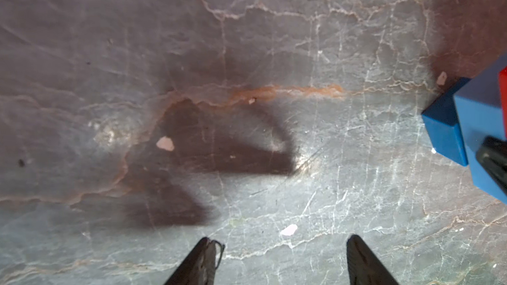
<question>From the jaws, how far left or right is the darker blue brick at (443, 125)? Use a full sentence.</question>
<answer>The lateral offset of the darker blue brick at (443, 125) from the gripper fingertips is 3.3 inches right.</answer>
<question>How far are the pincers' tips from the light blue brick at (478, 128)? Use a full sentence.</question>
<answer>The gap from the gripper tips to the light blue brick at (478, 128) is around 3.9 inches.</answer>
<question>Up or down, in the image from the gripper's camera, to point the fingers at the darker blue brick at (443, 125)? Use a full sentence.</question>
<answer>For the fingers to point right at the darker blue brick at (443, 125), the wrist-cam view says move up.</answer>
